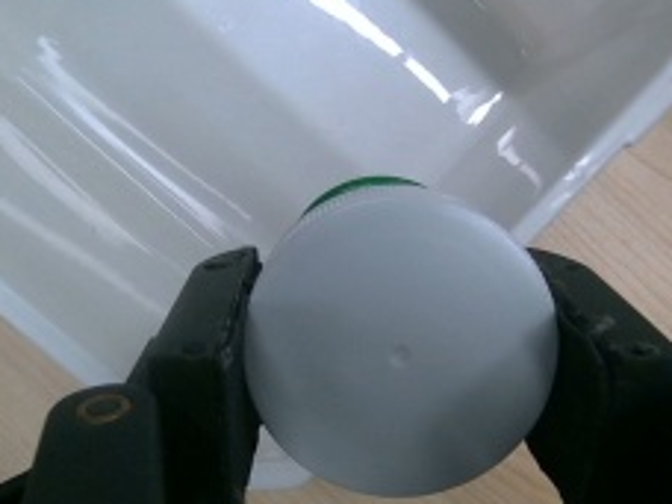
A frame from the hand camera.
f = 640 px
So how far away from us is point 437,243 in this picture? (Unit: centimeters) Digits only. 8.3
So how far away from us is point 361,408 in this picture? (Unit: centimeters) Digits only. 8.5
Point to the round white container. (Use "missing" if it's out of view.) 396,346
